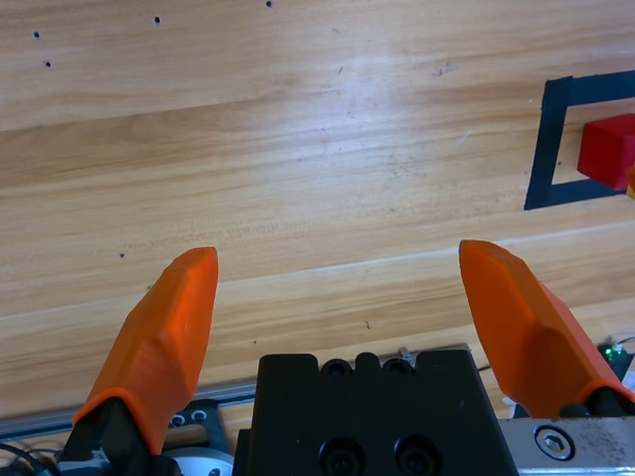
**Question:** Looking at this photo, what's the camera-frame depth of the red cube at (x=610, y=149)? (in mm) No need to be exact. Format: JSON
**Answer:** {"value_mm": 289}

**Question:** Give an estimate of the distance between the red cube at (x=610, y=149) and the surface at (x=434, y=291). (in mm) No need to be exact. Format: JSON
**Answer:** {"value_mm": 172}

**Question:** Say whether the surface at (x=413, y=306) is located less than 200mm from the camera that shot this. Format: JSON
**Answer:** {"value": false}

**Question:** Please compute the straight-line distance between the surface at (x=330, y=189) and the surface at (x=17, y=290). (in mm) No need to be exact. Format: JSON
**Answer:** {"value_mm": 253}

